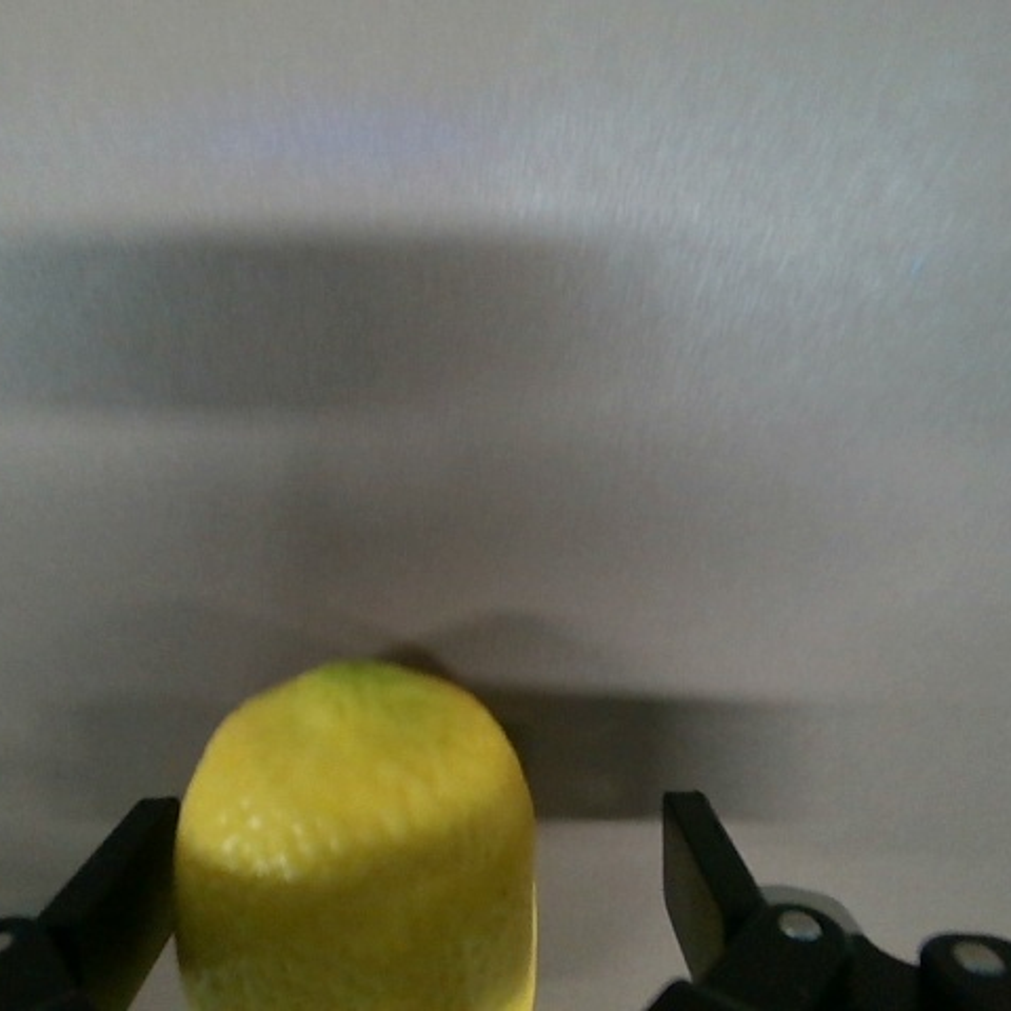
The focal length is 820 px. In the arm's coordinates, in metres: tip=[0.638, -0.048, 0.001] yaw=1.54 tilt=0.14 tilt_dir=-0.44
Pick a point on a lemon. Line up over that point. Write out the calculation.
Lemon: at (361, 854)
Going straight down, the gripper lands at: (425, 805)
Gap right in the image ≈ -0.005 m
Gap up in the image ≈ 0.021 m (as if seen from straight overhead; perspective puts the point's pixel below the landing spot)
Image right, in the arm's axes = (cos(yaw), sin(yaw)) = (cos(1.54), sin(1.54)) = (0.031, 1.000)
Image up, in the arm's axes = (-sin(yaw), cos(yaw)) = (-1.000, 0.031)
Move = gap right × image right + gap up × image up = -0.005 × (0.031, 1.000) + 0.021 × (-1.000, 0.031) = (-0.021, -0.004) m
New position = tip + move = (0.638, -0.048) + (-0.021, -0.004) = (0.617, -0.052) m
Distance to move = √((-0.021)² + (-0.004)²) = 0.021 m
Lined up already (within 0.02 m)? 0.021 ≥ 0.02, so no
